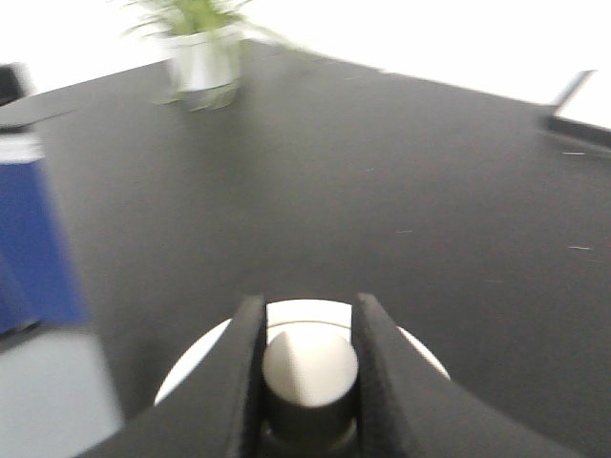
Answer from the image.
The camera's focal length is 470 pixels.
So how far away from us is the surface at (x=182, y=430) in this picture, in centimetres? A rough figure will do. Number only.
6
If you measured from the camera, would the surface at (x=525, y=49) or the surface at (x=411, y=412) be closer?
surface at (x=411, y=412)
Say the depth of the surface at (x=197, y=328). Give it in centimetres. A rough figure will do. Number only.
45
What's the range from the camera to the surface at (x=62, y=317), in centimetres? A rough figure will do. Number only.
145
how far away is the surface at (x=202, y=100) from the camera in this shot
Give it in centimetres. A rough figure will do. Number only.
110
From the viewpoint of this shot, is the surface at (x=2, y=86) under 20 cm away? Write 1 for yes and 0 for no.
0
